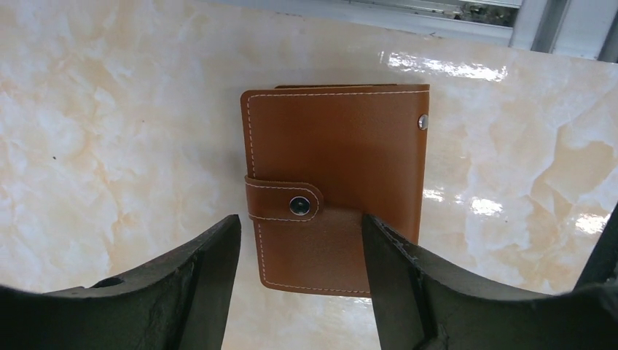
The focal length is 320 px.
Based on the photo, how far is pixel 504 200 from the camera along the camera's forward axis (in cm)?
15.1

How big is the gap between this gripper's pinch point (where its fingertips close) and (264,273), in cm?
3.2

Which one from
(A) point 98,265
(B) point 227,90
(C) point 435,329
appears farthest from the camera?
(A) point 98,265

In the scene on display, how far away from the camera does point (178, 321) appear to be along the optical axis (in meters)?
0.075

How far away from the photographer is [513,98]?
0.138 m

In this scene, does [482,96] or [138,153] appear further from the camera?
[138,153]

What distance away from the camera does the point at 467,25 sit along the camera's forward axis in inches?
5.75

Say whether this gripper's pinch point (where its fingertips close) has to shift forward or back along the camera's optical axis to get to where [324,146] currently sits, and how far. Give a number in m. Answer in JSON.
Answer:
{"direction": "back", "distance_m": 0.021}

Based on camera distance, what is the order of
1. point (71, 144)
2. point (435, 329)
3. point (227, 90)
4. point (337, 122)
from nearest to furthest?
point (435, 329)
point (337, 122)
point (227, 90)
point (71, 144)

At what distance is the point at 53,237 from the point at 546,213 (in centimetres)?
28.0

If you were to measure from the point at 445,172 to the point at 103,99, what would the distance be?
0.585 ft

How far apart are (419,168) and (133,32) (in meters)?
0.149

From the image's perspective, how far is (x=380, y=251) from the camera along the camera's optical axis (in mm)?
112

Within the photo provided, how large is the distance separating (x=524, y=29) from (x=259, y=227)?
153 millimetres

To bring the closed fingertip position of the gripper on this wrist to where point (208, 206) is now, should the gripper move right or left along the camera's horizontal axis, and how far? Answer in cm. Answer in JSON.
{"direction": "left", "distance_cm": 5.2}

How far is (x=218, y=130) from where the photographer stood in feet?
0.527

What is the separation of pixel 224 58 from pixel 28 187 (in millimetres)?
148

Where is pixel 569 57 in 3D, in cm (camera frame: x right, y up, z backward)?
(10.9, 5.0, -13.1)

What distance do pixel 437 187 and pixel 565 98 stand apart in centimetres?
6.5

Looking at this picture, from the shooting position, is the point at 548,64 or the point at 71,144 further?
the point at 71,144

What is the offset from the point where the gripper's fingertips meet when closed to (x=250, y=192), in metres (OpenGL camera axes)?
(-0.022, 0.014, 0.012)

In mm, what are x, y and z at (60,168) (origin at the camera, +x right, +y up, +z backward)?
(-144, 5, -180)

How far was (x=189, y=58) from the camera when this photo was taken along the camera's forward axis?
0.152 m

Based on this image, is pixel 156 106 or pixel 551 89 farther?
pixel 156 106

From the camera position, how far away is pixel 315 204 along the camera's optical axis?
135 millimetres

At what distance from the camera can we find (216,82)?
154mm

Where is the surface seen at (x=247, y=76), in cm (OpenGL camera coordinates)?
(-3.0, 4.8, -15.1)
